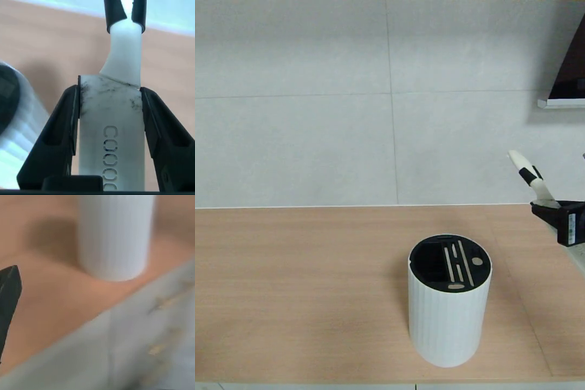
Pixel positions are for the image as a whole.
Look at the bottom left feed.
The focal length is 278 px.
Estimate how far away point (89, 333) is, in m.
0.57
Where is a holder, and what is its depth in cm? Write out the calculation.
Position in the image: (116, 215)
Edges: (78, 218), (152, 218)
Size in pixels = 152 - 78 = 74 px
Actual size ≈ 13.4 cm
Distance = focal length · actual size / size in pixels = 278 · 13.4 / 74 = 50.3 cm
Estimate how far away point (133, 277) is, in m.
0.58
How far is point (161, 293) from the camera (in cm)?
69.1
